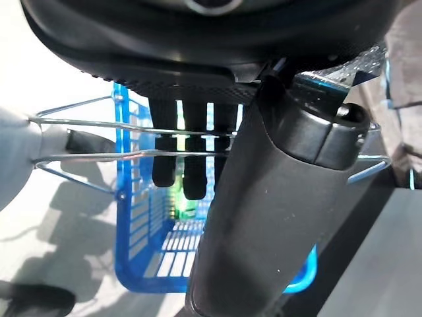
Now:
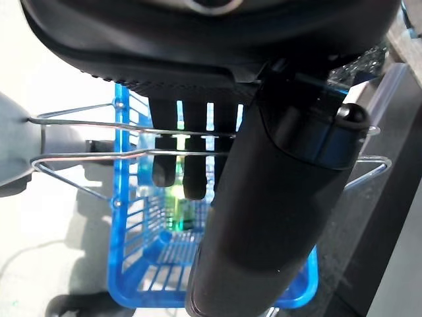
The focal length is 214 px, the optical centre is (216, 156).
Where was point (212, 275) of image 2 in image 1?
on the gripper
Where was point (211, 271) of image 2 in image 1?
on the gripper
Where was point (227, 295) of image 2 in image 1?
on the gripper
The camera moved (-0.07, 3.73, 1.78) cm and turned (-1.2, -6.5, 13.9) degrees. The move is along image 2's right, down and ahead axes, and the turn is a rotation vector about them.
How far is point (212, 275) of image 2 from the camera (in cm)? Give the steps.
Match in image 1: it moves with the camera, so can't triangulate
Depth by eye ≈ 10.4 cm
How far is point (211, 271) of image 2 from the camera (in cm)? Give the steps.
Match in image 1: it moves with the camera, so can't triangulate
Depth by eye ≈ 10.4 cm
